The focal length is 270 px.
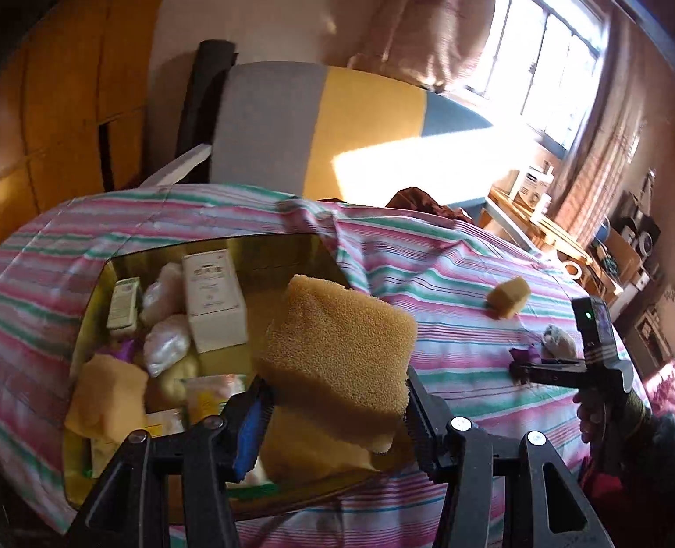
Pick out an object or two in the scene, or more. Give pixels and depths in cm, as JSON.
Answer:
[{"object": "yellow sponge", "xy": [338, 348], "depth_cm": 9.3}, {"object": "gold-lined box", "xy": [267, 251], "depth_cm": 32.8}]

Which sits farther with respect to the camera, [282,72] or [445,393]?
[282,72]

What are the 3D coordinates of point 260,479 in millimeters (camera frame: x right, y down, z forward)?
(-52, 136, 136)

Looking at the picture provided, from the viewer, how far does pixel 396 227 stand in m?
0.48

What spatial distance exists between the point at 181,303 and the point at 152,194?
34.7 cm

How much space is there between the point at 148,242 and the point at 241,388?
303mm

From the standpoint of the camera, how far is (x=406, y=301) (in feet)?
1.13

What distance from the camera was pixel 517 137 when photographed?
3.685ft

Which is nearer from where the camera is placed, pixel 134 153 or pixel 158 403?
pixel 158 403

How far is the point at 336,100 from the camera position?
2.700 feet

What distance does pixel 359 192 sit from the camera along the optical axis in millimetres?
994

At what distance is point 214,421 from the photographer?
0.218 ft

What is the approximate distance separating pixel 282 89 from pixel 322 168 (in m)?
0.35

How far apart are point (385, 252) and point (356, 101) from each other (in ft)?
2.33

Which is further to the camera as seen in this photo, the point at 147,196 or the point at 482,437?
the point at 147,196

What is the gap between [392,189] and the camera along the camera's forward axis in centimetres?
99.3

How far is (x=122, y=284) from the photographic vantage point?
234 mm

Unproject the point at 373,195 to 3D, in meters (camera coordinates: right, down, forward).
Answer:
(0.137, -0.306, 1.005)
